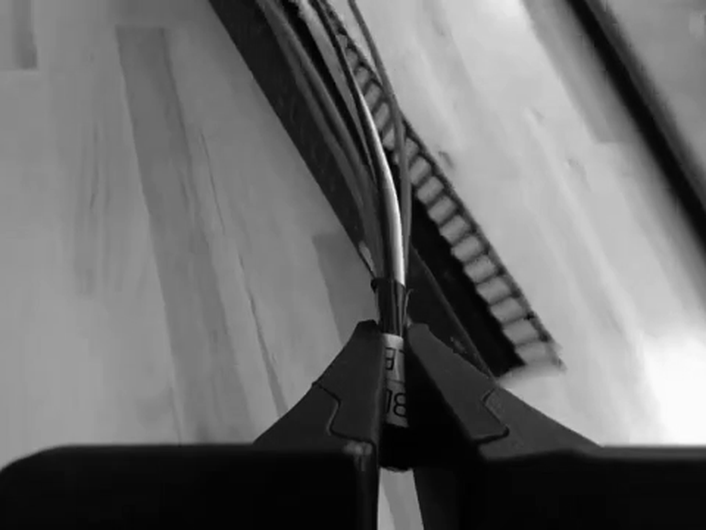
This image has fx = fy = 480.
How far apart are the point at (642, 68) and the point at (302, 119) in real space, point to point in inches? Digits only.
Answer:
13.4
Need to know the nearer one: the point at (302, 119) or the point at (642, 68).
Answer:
point at (302, 119)
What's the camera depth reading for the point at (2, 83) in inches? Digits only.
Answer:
10.4
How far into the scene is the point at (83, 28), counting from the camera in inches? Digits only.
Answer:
11.5
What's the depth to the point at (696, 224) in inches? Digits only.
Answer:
15.7
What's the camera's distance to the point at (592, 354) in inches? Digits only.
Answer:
12.6
